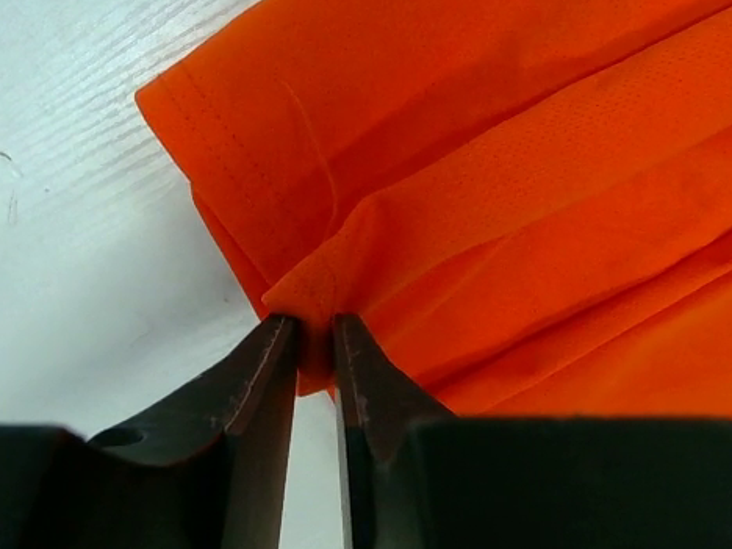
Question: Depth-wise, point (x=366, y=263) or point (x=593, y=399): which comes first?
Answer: point (x=366, y=263)

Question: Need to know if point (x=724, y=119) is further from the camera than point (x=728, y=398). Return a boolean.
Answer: false

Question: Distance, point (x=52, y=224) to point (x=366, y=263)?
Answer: 0.097 meters

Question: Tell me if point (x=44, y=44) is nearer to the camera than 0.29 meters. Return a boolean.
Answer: true

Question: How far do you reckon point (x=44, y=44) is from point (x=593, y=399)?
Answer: 0.200 meters

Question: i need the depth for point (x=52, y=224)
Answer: 0.180 meters

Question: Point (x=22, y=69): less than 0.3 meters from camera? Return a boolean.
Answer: true

